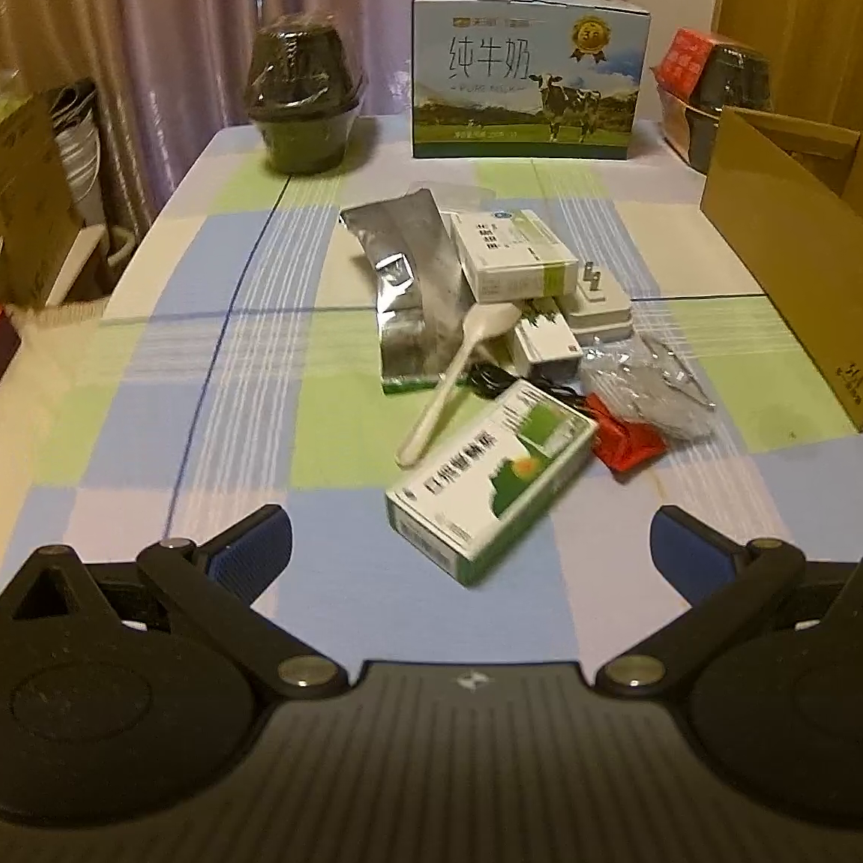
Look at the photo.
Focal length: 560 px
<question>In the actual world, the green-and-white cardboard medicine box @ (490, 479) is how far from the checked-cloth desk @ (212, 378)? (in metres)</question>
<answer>0.217</answer>
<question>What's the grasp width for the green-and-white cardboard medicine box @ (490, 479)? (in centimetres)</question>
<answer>6.4</answer>
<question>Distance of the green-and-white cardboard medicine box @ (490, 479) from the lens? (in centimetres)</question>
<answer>27.9</answer>
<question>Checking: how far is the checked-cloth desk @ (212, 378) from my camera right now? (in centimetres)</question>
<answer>36.6</answer>
